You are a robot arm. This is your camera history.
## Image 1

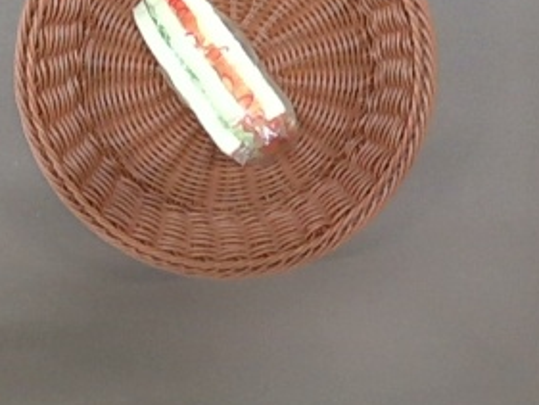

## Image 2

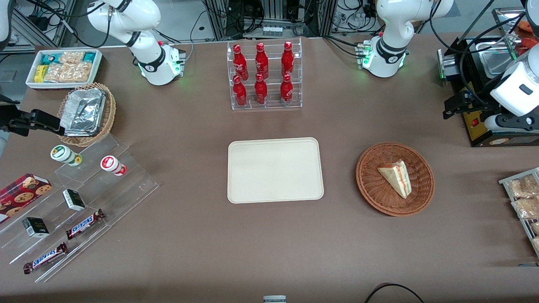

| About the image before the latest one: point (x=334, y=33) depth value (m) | 0.55 |
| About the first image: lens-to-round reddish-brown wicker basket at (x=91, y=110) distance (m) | 0.56 |
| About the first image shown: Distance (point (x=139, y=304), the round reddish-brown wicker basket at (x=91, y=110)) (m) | 0.17 |
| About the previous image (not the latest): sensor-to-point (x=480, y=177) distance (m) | 0.61 |
